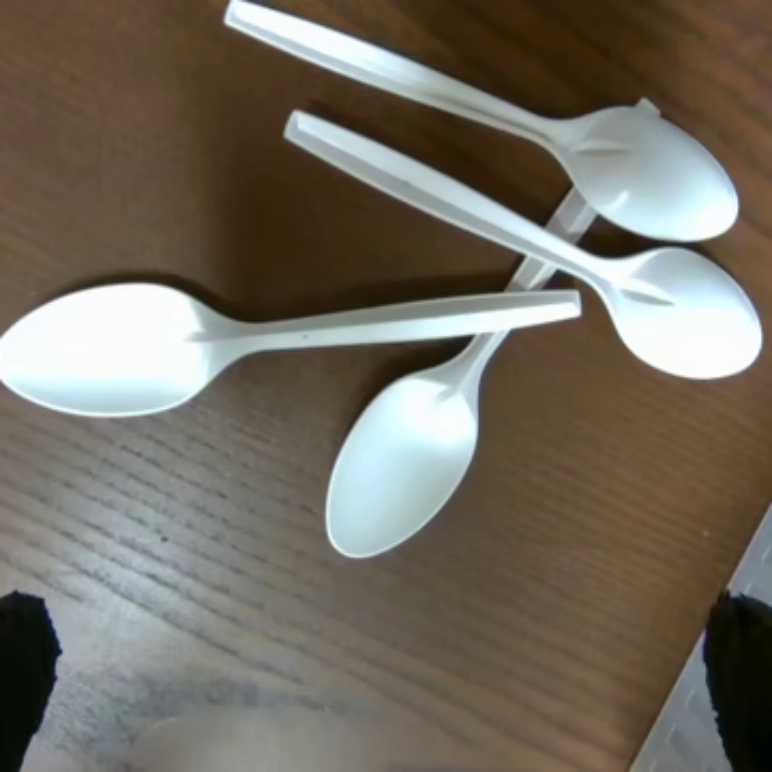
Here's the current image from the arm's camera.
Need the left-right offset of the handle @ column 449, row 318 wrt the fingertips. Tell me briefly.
Something like 0.023 meters right.

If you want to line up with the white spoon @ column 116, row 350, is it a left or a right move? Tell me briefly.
I'm going with left.

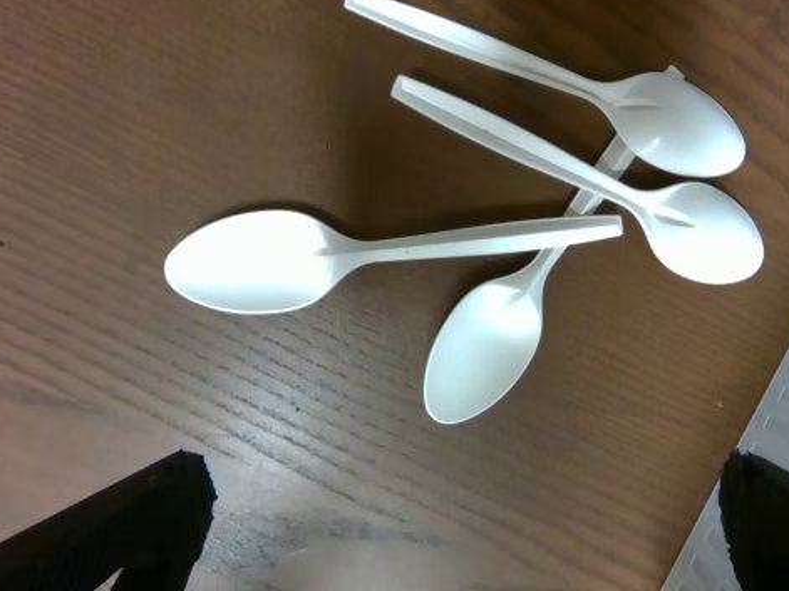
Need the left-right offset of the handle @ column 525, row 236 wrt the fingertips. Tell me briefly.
Something like 0.026 meters right.

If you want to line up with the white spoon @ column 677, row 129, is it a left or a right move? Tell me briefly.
I'm going with right.

